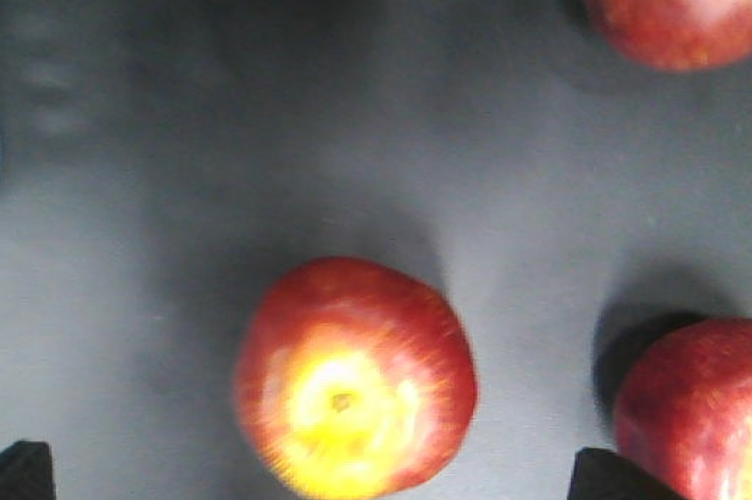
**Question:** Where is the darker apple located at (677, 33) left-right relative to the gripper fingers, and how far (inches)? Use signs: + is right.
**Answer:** +4.0

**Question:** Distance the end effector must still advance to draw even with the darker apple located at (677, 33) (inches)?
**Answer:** 4.5

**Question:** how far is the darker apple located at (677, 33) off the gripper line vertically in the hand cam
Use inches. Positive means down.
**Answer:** -2.9

